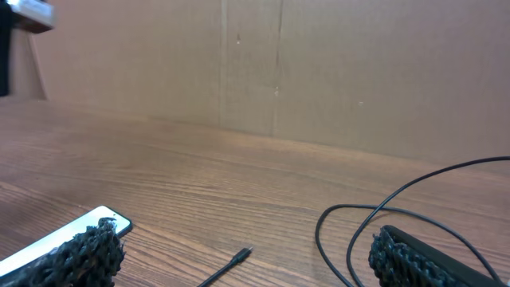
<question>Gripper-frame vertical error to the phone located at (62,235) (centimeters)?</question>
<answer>down 18.3 centimeters</answer>
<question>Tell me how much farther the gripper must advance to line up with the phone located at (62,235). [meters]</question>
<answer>roughly 0.184 meters</answer>
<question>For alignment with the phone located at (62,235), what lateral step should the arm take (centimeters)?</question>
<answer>left 25.4 centimeters</answer>
